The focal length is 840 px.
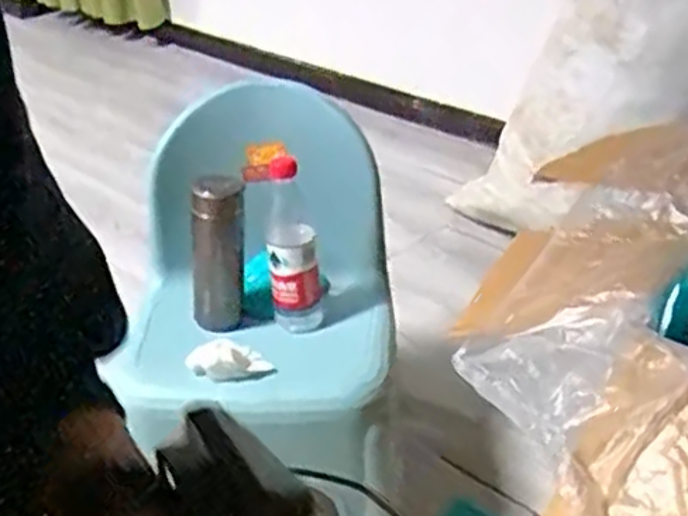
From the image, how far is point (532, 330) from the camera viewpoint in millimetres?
693

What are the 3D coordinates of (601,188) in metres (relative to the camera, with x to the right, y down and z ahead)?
(0.263, -0.071, 0.844)

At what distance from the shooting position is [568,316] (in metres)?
0.679

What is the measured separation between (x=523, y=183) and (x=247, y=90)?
1.962ft

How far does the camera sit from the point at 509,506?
1180 millimetres

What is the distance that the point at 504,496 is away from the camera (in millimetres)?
1193

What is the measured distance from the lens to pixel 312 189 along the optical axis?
111.6 centimetres

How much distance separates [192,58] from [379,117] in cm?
61.0

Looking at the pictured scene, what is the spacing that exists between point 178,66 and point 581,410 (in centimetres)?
193.0

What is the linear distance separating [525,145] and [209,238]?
75.8 centimetres

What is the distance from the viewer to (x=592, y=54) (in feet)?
4.546

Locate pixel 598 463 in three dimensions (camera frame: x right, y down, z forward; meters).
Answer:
(0.183, 0.147, 0.593)

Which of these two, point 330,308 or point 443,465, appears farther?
point 443,465

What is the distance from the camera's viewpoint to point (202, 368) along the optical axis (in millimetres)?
940

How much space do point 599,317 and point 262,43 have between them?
1.954 metres

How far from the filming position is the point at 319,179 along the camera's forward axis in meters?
1.116

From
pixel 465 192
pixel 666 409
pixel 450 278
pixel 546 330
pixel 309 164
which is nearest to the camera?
pixel 666 409

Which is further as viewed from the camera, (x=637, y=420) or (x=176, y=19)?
(x=176, y=19)

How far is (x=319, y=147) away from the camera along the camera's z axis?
1.126 m

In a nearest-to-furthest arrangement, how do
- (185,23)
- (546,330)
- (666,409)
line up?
(666,409) < (546,330) < (185,23)

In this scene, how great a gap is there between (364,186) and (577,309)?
0.463 metres

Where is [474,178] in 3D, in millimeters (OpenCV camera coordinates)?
(269, -165, 1718)

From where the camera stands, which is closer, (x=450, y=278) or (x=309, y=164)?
(x=309, y=164)
